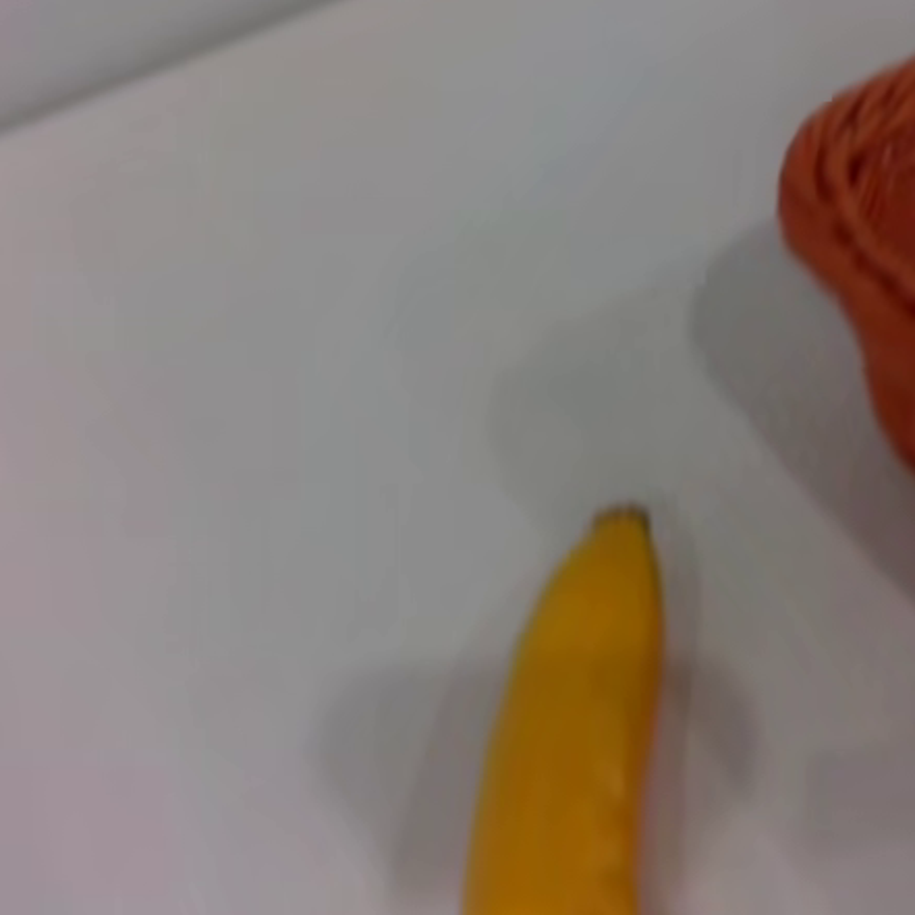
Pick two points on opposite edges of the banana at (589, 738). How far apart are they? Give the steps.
True span ≈ 3.7 cm
Edges: (491, 731), (653, 743)
Span in the image = √((653 - 491)² + (743 - 731)²) = 162 px
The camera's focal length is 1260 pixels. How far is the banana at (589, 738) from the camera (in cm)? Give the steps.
Depth = focal length × true span / span in the image = 1260 × 3.7 / 162 = 28.8 cm
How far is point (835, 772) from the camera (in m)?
0.307
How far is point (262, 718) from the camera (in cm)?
32.4
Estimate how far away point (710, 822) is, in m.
0.303
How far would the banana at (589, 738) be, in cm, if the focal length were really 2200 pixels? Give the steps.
Depth = focal length × true span / span in the image = 2200 × 3.7 / 162 = 50.2 cm
